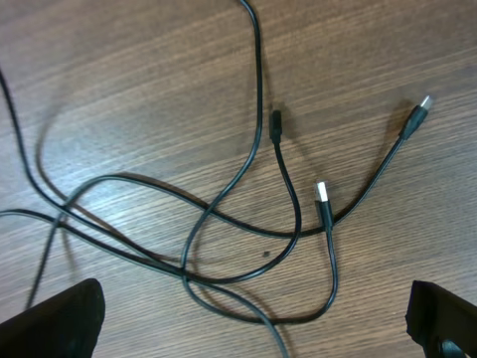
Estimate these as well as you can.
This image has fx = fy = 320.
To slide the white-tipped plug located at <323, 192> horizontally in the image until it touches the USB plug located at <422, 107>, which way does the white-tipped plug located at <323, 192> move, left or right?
right

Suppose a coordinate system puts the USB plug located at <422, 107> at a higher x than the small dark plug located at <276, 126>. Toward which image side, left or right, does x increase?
right

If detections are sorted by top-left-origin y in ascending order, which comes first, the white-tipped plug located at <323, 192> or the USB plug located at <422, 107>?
the USB plug

